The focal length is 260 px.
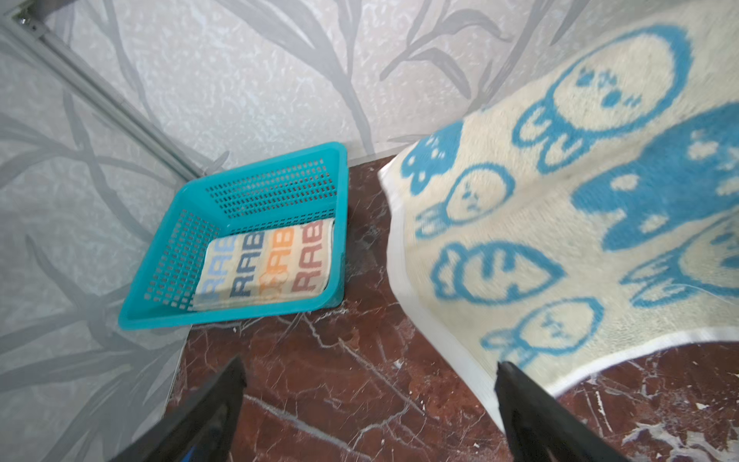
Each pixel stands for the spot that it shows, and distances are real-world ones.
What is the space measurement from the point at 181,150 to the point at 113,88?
13.1 centimetres

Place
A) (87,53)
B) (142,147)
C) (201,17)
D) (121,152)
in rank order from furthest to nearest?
(142,147) > (121,152) > (87,53) > (201,17)

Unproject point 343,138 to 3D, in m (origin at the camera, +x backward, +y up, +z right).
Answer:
(-0.542, 0.178, -0.052)

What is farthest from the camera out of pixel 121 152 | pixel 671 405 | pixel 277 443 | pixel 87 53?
pixel 121 152

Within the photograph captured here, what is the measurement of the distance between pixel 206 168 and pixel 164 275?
0.824ft

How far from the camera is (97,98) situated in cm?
43.0

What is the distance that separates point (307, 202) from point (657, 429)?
0.523m

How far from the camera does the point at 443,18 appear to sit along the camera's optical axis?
388mm

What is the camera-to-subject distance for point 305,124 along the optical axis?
1.693 feet

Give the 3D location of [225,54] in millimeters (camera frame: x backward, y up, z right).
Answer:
(-410, 260, -226)

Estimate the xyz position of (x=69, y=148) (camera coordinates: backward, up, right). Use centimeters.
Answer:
(-39.8, 11.8, -46.0)

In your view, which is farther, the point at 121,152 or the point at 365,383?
the point at 121,152

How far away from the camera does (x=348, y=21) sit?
38.6 cm

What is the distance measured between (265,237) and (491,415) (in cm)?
39.8

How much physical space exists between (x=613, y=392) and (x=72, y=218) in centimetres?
72.6

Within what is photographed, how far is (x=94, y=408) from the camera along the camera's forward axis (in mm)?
373

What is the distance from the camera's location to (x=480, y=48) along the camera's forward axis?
422 millimetres

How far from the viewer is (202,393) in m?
0.077

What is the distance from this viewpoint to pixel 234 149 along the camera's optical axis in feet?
1.807

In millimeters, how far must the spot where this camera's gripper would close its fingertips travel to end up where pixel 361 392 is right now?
279

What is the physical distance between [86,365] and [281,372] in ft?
0.929

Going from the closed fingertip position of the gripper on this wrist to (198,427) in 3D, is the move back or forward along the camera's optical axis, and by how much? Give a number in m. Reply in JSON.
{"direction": "back", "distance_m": 0.022}

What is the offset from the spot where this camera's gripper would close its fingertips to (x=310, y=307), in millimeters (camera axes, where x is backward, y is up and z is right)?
(-199, -31, -64)

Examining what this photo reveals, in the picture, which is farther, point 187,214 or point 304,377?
point 187,214

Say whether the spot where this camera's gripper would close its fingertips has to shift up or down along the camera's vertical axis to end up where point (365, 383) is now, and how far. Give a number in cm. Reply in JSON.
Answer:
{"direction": "down", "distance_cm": 13.5}

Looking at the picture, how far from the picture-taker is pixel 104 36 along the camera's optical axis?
38.3 centimetres
